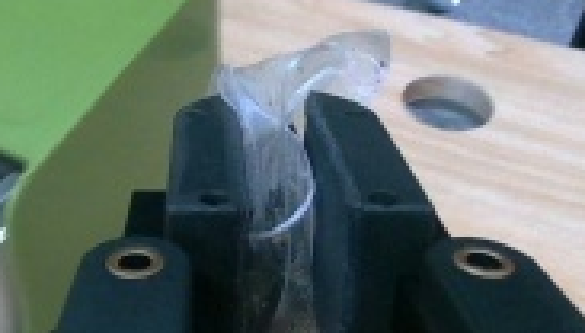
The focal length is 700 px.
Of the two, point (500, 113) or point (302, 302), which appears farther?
point (500, 113)

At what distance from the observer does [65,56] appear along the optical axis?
8.53 inches

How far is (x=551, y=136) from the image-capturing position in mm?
392

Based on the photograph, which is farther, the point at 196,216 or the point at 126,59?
the point at 126,59

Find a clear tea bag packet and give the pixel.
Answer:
[276,206]

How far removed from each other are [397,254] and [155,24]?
169 mm

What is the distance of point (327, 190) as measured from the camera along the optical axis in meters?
0.09

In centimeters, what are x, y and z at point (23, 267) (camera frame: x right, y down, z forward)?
(-7.3, 2.8, 18.4)

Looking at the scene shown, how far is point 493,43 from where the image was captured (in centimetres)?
45.2

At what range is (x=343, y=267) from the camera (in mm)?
82

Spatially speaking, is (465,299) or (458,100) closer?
(465,299)

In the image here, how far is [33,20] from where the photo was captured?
23.3 centimetres

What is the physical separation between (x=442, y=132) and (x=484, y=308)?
1.083 ft

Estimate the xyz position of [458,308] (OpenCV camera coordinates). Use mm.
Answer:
(15, 13, 68)

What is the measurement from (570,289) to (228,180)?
0.27 metres

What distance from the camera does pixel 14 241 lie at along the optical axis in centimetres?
17.6

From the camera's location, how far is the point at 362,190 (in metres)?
0.08

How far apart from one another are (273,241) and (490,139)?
31.6 centimetres
